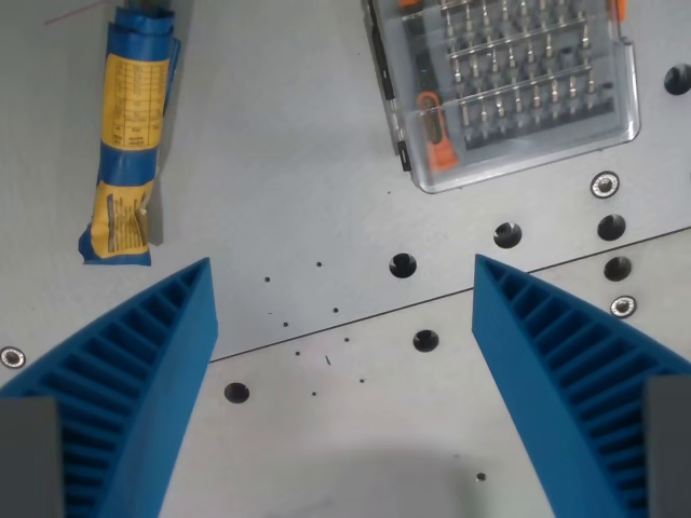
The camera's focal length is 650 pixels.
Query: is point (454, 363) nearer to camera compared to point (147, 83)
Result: No.
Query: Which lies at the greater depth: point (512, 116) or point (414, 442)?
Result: Point (414, 442).
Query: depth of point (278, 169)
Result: About 15.9 inches.
